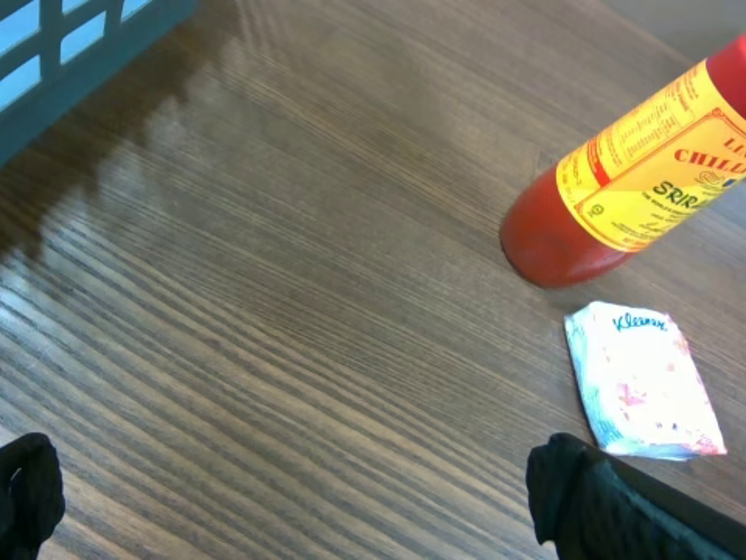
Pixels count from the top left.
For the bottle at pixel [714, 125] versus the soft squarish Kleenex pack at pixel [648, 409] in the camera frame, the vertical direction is up.
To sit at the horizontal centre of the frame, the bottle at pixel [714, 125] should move left.
